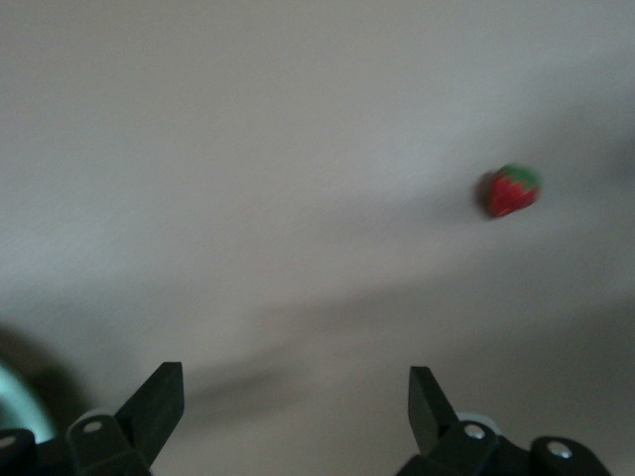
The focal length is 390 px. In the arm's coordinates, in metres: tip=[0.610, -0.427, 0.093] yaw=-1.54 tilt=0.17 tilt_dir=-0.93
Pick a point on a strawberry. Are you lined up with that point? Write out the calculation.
Strawberry: pixel (514, 190)
Spot straight below the gripper: (286, 335)
Gap right in the picture ≈ 0.150 m
Gap up in the picture ≈ 0.094 m
Picture right, in the arm's axes = (cos(yaw), sin(yaw)) = (cos(-1.54), sin(-1.54)) = (0.031, -1.000)
Picture up, in the arm's axes = (-sin(yaw), cos(yaw)) = (1.000, 0.031)
Move = gap right × picture right + gap up × picture up = 0.150 × (0.031, -1.000) + 0.094 × (1.000, 0.031) = (0.099, -0.147) m
Target = tip + move = (0.610, -0.427) + (0.099, -0.147) = (0.709, -0.574) m
Length of the move = √(0.099² + (-0.147)²) = 0.177 m
Lined up (within 0.02 m)? 0.177 ≥ 0.02, so no
